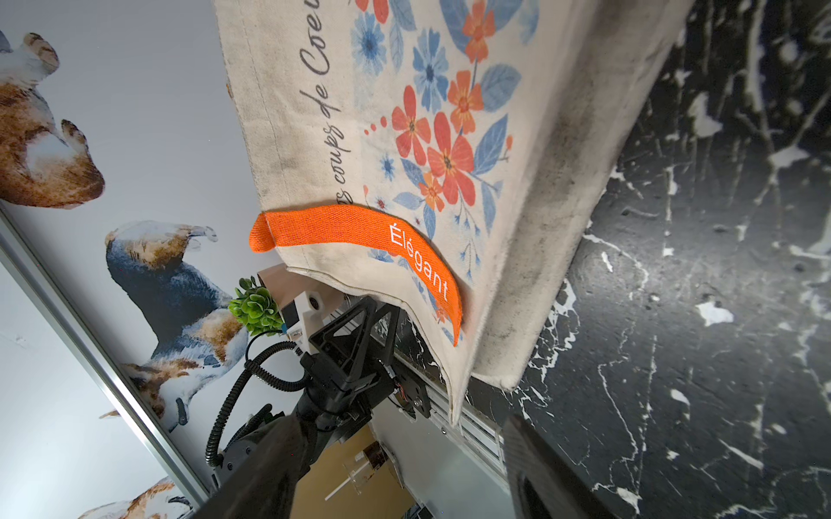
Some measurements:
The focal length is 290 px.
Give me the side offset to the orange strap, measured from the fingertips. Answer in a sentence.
The TCP must translate sideways to align with the orange strap, by 8.1 centimetres left.

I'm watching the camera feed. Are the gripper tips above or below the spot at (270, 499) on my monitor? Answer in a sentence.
The gripper tips appear above the spot at (270, 499) in the picture.

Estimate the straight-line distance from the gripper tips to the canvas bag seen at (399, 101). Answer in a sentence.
Measured at the fingertips, my distance to the canvas bag is 17.7 centimetres.

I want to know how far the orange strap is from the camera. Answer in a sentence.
Along the camera's viewing axis, the orange strap is 29.9 centimetres out.

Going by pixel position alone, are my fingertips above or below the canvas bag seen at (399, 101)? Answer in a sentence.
The fingertips appear below the canvas bag seen at (399, 101) in the shot.

